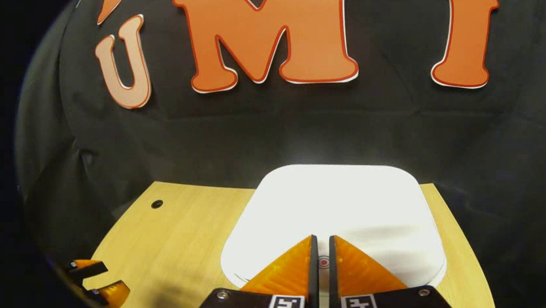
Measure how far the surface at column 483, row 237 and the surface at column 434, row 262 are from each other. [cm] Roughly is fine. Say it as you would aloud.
Seventy centimetres.
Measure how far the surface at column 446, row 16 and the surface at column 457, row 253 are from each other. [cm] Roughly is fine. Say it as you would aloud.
Sixty centimetres.
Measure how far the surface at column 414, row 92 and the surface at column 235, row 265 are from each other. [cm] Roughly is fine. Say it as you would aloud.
Forty-four centimetres.
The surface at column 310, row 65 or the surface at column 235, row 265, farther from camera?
The surface at column 310, row 65.
